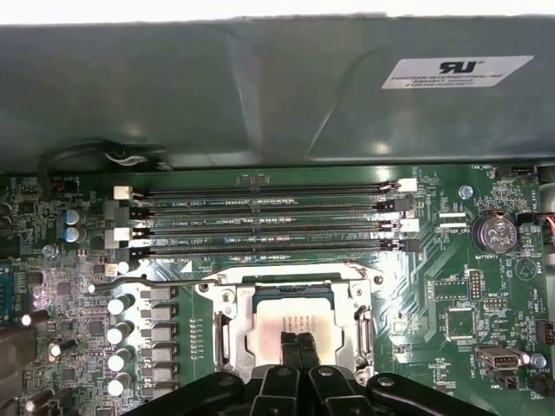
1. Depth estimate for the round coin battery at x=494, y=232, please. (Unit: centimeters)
18.5 cm.
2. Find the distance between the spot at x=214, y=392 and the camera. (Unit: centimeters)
9.7 cm.
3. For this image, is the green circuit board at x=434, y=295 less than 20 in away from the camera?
Yes.
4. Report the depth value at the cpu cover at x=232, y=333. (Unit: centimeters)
17.6 cm.
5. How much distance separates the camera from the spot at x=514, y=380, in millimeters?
176 mm.
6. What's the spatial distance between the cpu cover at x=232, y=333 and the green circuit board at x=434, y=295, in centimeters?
11.1 cm.
